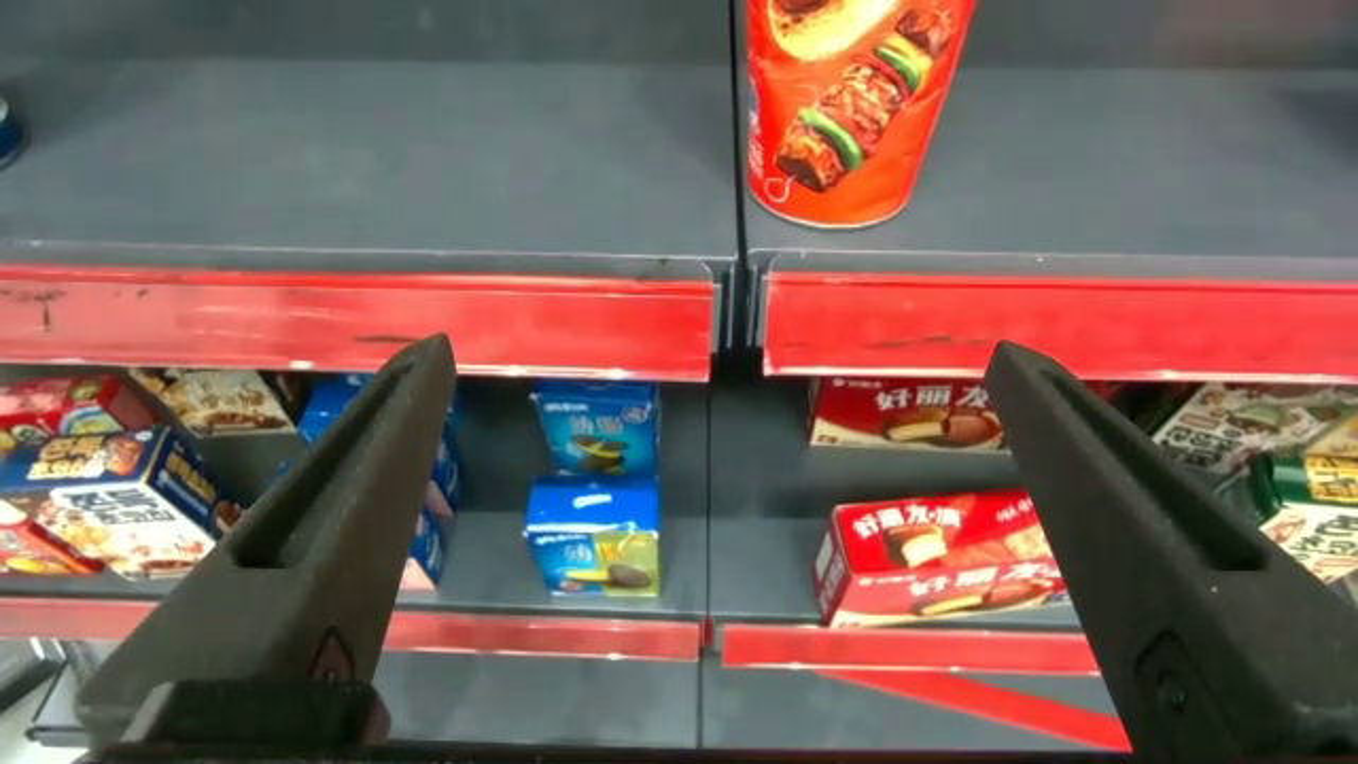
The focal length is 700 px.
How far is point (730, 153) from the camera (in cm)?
29.6
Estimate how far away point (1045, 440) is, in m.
0.10
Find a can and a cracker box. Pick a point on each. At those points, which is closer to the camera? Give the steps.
Can: pixel (851, 56), depth ≈ 21.5 cm
Cracker box: pixel (936, 554), depth ≈ 50.1 cm
Compare the depths: 21.5 < 50.1
Closer to the camera: can
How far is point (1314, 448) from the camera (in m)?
0.57
